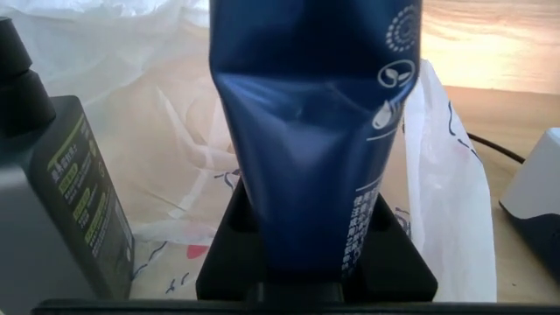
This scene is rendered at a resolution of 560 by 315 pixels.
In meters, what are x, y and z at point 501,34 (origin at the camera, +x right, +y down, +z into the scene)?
(0.315, -0.176, 0.409)

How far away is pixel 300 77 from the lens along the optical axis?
1.88 inches

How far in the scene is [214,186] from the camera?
223mm

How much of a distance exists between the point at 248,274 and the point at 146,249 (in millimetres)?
129

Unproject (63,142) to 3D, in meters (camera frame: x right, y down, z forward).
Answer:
(-0.081, -0.006, 0.106)

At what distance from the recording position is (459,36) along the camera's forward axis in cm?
42.3

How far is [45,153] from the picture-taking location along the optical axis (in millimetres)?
94

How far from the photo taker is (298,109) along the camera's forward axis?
1.93 inches

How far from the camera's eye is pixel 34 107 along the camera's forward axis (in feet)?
0.324

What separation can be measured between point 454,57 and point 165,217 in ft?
1.526

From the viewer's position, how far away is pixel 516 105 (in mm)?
394

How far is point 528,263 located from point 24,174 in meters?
0.255

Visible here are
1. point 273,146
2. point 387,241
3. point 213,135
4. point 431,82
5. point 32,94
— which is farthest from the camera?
point 213,135

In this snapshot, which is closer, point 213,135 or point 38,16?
point 38,16

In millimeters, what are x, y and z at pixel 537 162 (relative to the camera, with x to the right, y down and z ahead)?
(169, 3, 189)

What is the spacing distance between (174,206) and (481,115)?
384mm

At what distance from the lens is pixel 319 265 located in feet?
0.218

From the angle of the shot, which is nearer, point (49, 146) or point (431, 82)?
point (49, 146)

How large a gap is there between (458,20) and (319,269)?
480 millimetres

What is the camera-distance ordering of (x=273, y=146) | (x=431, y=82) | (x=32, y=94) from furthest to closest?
(x=431, y=82) > (x=32, y=94) > (x=273, y=146)

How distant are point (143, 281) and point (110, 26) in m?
0.134

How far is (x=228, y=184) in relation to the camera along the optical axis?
0.230 m

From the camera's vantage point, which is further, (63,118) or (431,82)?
(431,82)
